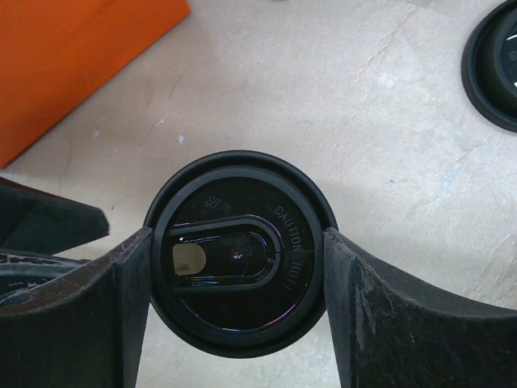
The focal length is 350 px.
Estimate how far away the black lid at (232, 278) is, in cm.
14.4
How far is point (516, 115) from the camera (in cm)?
21.6
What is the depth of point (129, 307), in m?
0.111
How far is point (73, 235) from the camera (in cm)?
17.5
